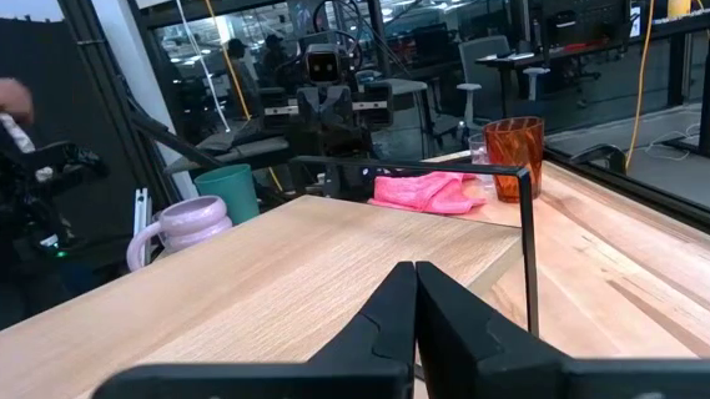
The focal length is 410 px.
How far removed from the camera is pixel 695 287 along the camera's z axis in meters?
0.342

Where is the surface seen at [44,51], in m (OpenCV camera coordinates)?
(-2.259, -1.075, 3.106)

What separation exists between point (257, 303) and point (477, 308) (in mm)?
146

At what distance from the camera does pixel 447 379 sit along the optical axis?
7.2cm

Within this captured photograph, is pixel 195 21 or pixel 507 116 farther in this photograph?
pixel 195 21

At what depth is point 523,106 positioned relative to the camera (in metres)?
3.543

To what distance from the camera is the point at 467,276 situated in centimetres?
18.0

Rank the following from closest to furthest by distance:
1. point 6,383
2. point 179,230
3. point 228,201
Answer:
point 6,383, point 179,230, point 228,201

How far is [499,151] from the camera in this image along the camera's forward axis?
61.4 cm

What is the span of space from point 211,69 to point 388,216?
4.060 metres

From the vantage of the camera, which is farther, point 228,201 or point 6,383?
point 228,201

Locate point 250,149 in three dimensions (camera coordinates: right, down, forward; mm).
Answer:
(-317, -153, 1262)

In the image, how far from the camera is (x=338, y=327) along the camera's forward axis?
0.552 feet

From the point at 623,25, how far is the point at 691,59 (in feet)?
9.013

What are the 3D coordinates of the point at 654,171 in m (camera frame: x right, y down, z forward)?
(2.161, -0.203, 2.786)

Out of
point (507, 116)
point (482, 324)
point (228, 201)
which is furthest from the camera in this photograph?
point (507, 116)

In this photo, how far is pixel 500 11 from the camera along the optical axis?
3.744 metres

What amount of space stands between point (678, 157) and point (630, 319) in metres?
3.455

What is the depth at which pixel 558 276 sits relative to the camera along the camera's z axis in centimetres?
40.5

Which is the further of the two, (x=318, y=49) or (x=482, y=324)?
(x=318, y=49)

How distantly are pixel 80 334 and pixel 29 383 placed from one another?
3.1 centimetres

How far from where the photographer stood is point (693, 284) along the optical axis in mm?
346

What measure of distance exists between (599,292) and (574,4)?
7.813 feet
